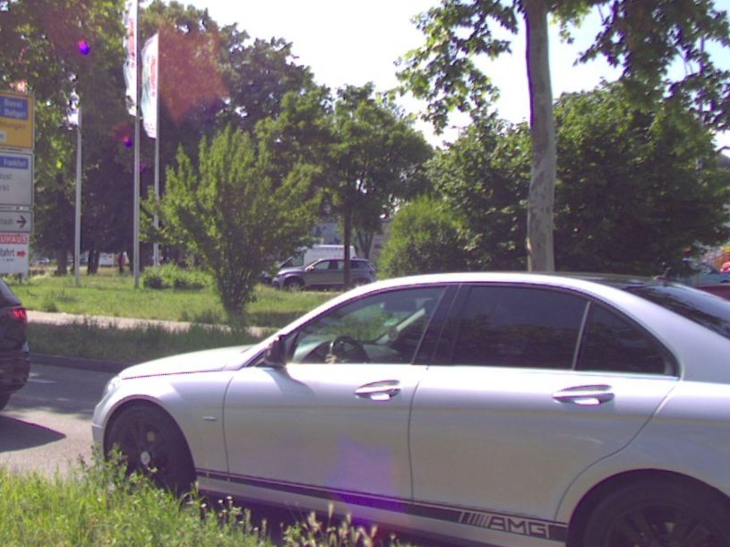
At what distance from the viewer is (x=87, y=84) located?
18.7m

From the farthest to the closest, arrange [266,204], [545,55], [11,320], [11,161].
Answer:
1. [266,204]
2. [11,161]
3. [545,55]
4. [11,320]

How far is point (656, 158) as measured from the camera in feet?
61.4

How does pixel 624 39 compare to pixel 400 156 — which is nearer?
pixel 624 39

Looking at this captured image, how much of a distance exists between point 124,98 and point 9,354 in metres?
12.3

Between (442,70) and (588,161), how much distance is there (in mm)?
4168

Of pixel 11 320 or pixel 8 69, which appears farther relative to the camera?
pixel 8 69

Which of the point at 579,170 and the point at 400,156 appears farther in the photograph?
the point at 400,156

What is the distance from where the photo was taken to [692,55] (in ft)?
47.2

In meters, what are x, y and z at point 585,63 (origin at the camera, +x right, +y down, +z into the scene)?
(3.29, -3.17, 14.73)

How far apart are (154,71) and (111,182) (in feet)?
66.2

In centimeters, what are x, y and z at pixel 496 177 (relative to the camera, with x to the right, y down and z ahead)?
(260, -194, 1940)

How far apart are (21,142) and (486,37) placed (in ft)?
31.2

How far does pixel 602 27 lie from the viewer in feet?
46.9

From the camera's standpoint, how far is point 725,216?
66.0 feet

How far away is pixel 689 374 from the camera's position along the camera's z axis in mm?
4595

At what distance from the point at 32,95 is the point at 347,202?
1175cm

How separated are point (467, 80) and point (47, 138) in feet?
34.9

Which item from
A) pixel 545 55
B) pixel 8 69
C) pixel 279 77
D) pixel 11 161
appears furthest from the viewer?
pixel 279 77

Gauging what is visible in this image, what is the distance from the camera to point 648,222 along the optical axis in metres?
18.5

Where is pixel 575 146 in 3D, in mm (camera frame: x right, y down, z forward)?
(3838, -2346, 18063)

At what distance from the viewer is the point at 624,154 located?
19449 mm

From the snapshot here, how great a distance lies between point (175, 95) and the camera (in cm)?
5602
